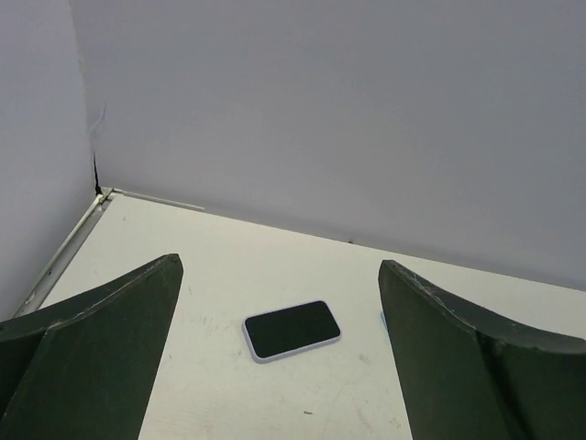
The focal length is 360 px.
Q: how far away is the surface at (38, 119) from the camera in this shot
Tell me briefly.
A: The depth of the surface at (38, 119) is 49.6 centimetres.
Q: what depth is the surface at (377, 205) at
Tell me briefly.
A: Relative to the camera, the surface at (377, 205) sits at a depth of 71.3 centimetres.
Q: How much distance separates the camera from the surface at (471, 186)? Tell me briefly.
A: The surface at (471, 186) has a depth from the camera of 67.2 centimetres.
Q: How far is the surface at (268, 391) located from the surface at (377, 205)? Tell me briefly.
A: The distance separating the surface at (268, 391) and the surface at (377, 205) is roughly 40.0 centimetres.
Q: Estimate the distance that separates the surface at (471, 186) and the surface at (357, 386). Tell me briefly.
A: The surface at (357, 386) lies at a distance from the surface at (471, 186) of about 41.6 centimetres.
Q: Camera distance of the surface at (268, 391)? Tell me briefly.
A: Measured from the camera, the surface at (268, 391) is 48.6 centimetres away.
